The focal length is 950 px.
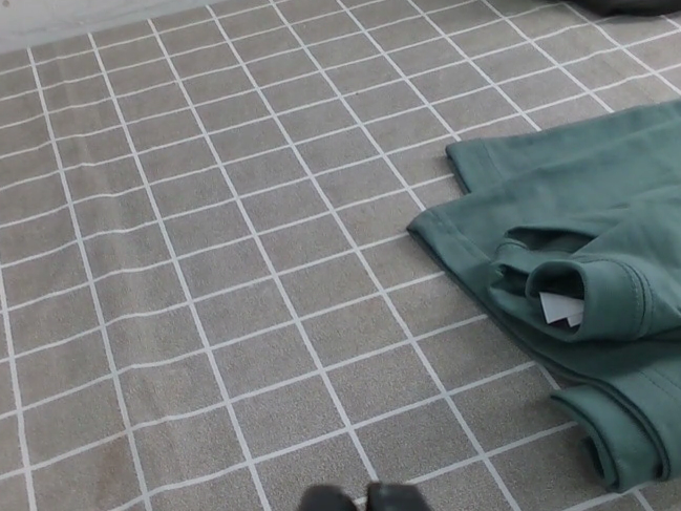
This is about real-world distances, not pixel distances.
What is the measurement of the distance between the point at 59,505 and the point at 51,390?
2.78 inches

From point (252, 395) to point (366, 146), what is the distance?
21.3 centimetres

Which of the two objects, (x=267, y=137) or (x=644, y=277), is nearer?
(x=644, y=277)

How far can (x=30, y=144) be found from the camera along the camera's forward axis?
64.5 cm

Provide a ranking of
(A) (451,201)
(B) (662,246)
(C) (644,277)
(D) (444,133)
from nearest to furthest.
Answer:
(C) (644,277)
(B) (662,246)
(A) (451,201)
(D) (444,133)

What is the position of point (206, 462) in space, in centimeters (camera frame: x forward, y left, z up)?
(41.9, 6.0, -9.3)

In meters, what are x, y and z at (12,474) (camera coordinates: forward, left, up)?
(0.425, 0.149, -0.099)

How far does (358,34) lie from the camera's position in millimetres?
717

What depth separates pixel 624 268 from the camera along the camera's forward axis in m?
0.399

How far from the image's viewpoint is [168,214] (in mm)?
568

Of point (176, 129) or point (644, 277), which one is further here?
point (176, 129)

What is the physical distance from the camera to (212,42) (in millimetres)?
731

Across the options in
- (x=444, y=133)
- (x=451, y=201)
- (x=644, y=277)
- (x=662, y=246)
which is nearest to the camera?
(x=644, y=277)

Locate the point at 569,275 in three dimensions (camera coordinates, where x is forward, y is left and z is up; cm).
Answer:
(41.8, -10.1, -0.9)

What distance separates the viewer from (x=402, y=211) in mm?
547

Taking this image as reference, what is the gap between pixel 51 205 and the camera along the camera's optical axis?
585mm

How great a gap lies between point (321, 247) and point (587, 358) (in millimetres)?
170

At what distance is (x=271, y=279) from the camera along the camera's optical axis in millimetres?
511

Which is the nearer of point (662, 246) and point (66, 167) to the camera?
point (662, 246)

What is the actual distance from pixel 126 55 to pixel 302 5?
0.472 feet

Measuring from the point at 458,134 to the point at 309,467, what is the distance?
10.59 inches

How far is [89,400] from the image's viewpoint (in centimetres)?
45.4

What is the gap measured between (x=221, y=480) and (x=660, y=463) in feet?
0.605
